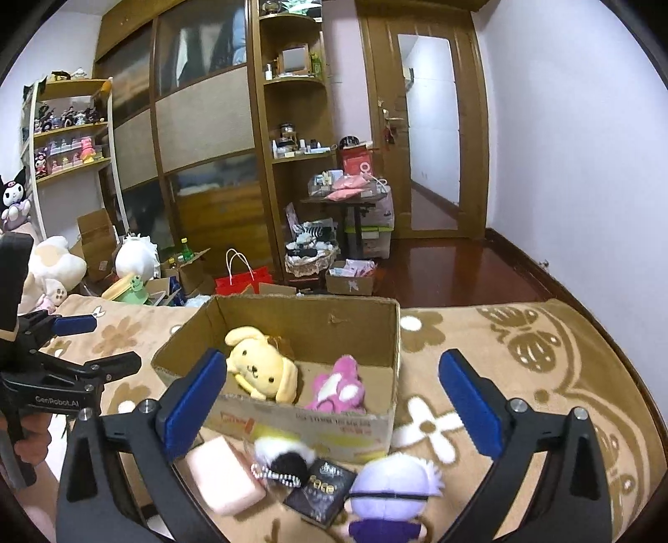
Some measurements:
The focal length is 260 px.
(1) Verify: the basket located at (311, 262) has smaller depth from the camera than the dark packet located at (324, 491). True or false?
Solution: False
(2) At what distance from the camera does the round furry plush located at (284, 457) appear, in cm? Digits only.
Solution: 18.5
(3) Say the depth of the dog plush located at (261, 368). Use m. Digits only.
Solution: 0.279
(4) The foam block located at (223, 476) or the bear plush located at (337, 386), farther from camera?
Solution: bear plush
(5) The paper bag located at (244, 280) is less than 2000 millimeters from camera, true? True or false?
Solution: True
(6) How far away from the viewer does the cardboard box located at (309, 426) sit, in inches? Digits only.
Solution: 7.0
